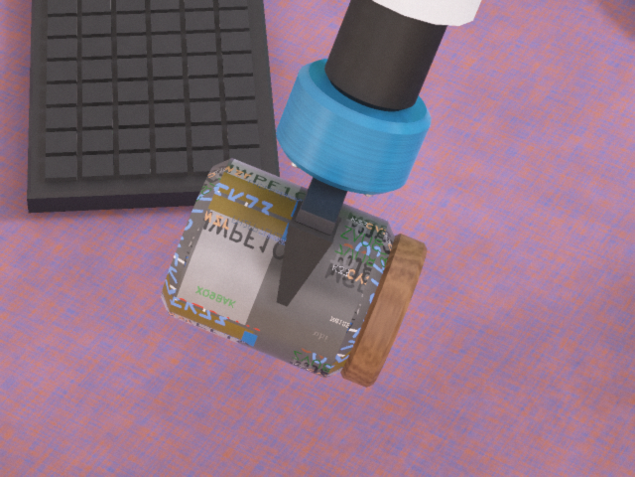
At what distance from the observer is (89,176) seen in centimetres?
112.8

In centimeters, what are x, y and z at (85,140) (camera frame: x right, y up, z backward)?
(-12.1, 5.1, -114.7)

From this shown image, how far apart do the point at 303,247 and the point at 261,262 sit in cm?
3.9

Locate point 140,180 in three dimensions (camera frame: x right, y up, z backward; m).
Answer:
(-0.091, 0.030, -1.130)

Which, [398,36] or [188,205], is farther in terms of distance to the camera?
[188,205]

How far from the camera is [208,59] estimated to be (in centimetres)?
119.5

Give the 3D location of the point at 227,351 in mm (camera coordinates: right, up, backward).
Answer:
(-44, -55, -1066)

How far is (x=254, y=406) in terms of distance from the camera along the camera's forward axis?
1041 millimetres

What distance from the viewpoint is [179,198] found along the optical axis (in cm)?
113.0

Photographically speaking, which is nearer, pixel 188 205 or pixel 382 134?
pixel 382 134

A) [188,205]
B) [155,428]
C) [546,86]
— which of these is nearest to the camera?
[155,428]

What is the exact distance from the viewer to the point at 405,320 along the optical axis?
108.2 centimetres

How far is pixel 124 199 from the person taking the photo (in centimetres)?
112.8

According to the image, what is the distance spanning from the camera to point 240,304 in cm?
91.6

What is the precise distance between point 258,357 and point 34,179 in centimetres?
16.0

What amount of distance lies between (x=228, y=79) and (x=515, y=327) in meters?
0.220

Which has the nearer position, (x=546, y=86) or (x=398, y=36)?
(x=398, y=36)

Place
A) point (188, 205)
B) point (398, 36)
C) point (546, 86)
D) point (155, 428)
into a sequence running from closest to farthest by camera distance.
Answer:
point (398, 36) < point (155, 428) < point (188, 205) < point (546, 86)

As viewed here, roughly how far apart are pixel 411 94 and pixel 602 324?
0.237 meters

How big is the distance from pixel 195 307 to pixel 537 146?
12.25 inches

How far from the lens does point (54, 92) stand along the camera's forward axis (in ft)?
3.849

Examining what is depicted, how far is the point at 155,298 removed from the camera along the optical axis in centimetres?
109.1

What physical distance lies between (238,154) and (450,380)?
0.576 ft
